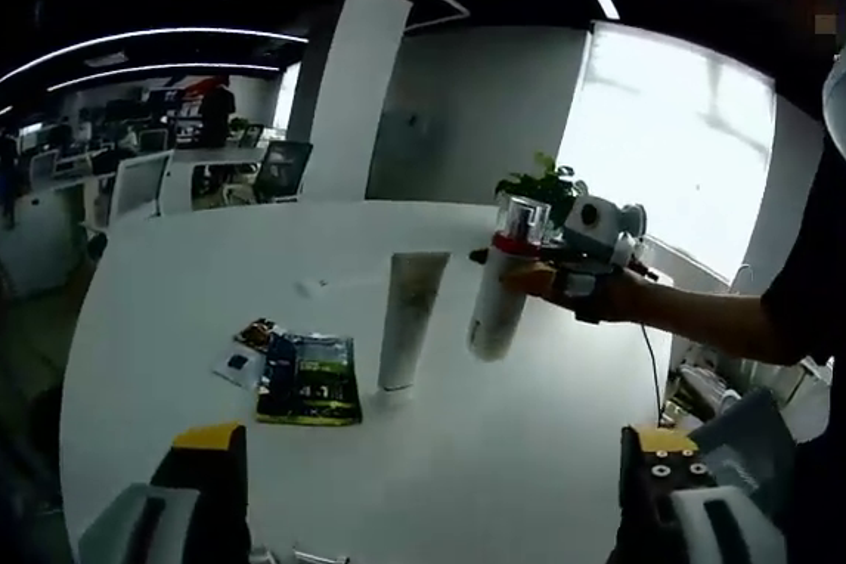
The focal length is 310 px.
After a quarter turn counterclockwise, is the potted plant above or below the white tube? Above.
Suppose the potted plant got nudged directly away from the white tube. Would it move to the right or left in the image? Right.
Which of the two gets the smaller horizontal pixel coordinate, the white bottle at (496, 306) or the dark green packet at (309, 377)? The dark green packet.
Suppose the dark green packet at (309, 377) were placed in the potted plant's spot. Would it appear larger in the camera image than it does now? No.
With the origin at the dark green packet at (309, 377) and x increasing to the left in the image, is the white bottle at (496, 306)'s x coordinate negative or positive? Negative.
